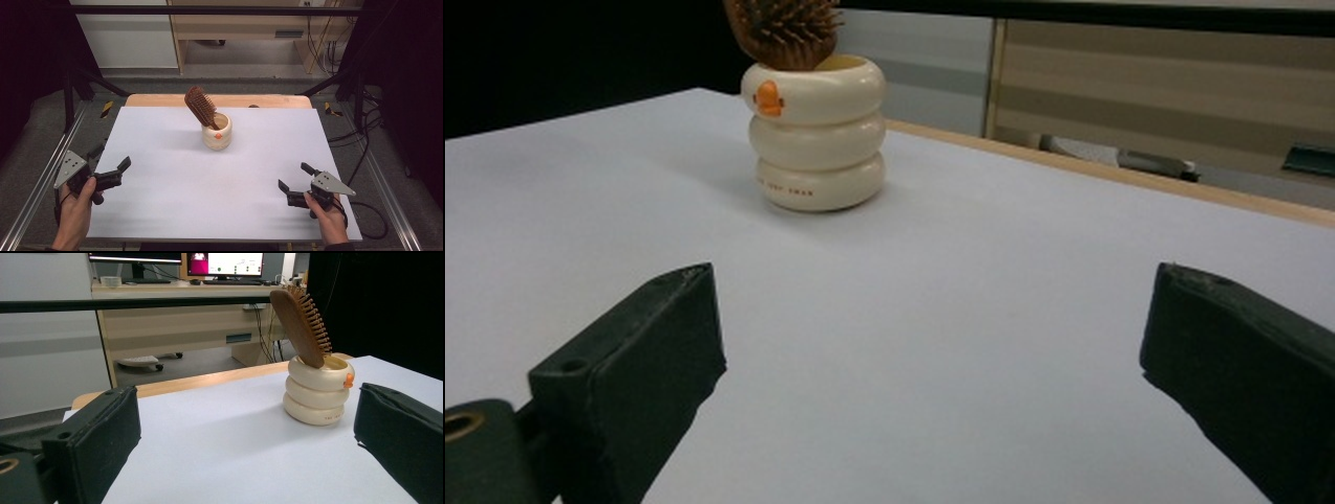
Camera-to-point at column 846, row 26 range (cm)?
167.2
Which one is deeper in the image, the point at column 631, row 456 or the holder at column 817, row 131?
holder at column 817, row 131
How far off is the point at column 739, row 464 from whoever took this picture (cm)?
16.9
